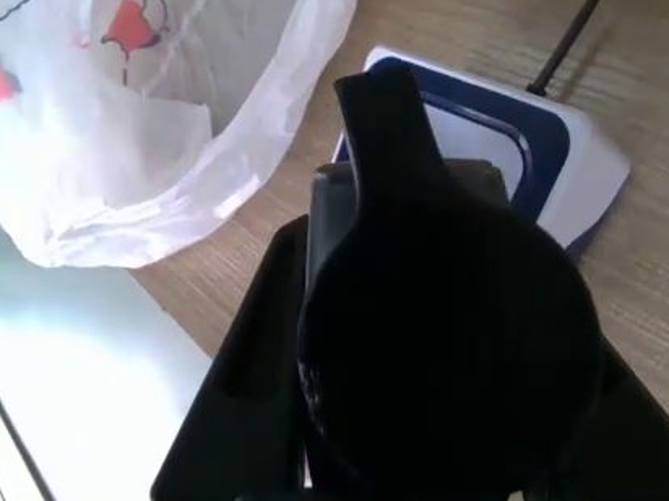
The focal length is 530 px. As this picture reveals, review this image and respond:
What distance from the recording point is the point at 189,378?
1.31 metres

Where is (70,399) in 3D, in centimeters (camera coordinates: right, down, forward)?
(-77.5, 44.0, 156.3)

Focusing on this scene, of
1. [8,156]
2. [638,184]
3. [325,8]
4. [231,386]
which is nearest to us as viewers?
[231,386]

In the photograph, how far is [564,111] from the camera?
0.16 meters

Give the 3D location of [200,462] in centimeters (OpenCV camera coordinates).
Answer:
(-1.9, 3.0, 7.3)

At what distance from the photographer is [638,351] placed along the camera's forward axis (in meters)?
0.19

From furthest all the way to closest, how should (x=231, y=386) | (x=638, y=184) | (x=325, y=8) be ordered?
(x=325, y=8)
(x=638, y=184)
(x=231, y=386)

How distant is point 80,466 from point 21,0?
4.900ft

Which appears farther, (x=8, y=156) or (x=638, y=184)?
(x=8, y=156)

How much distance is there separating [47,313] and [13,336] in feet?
0.71

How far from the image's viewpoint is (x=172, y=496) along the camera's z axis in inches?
2.72

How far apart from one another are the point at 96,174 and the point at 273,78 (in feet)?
0.55

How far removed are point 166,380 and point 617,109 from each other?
1.32 metres

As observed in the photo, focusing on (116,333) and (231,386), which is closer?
(231,386)

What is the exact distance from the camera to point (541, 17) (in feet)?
0.76

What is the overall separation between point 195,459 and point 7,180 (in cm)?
31.9

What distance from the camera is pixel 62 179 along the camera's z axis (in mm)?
344

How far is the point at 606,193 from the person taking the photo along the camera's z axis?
19.4cm

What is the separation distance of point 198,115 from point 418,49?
0.16 m

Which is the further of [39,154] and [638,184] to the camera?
[39,154]

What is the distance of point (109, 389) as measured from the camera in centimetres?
147.2

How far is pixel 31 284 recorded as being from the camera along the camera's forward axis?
1776 mm

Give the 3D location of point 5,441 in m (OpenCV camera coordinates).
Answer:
(-1.032, 0.603, 1.667)
